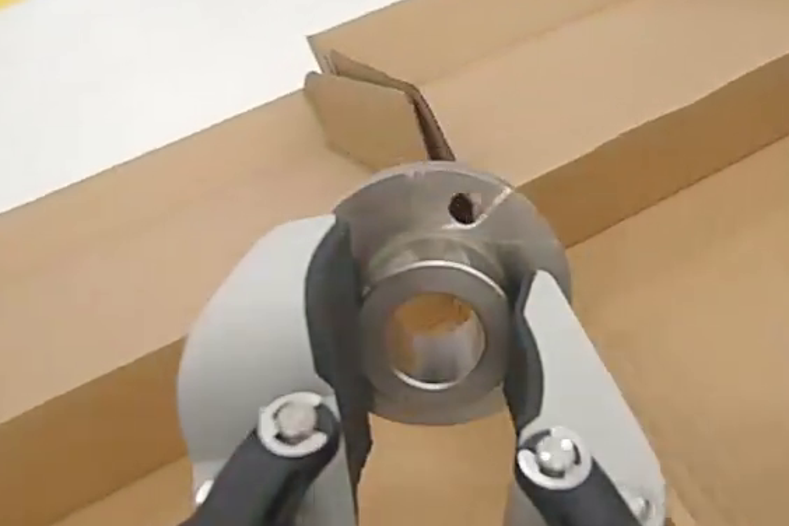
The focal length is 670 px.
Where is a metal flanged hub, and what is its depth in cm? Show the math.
Pixel: (444, 244)
Opposite edges: (439, 163), (483, 415)
Span in the image = √((483 - 439)² + (415 - 163)²) = 256 px
Physical span ≈ 5.3 cm
Depth = focal length · physical span / span in the image = 670 · 5.3 / 256 = 13.9 cm
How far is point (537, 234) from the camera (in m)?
0.130
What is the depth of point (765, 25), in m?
0.375
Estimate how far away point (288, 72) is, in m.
1.520
